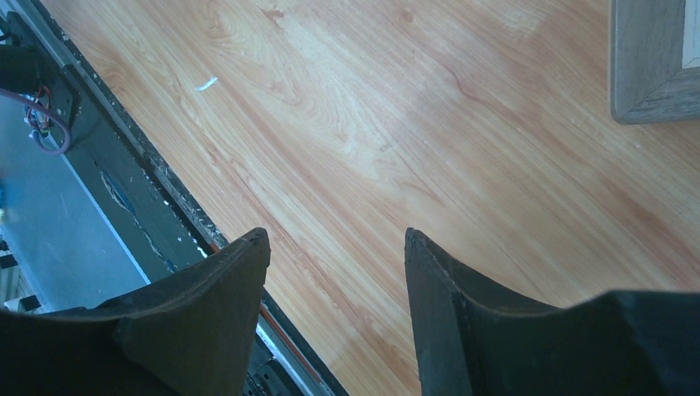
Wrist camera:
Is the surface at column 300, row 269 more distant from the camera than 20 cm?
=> Yes
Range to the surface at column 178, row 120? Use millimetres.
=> Around 361 mm
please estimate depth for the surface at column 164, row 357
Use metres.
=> Around 0.067 m
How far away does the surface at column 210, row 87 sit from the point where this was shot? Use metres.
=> Around 0.327 m
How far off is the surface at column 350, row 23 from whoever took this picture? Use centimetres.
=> Around 24.0 cm
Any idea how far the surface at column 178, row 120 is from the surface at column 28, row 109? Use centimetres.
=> Around 35.7 cm
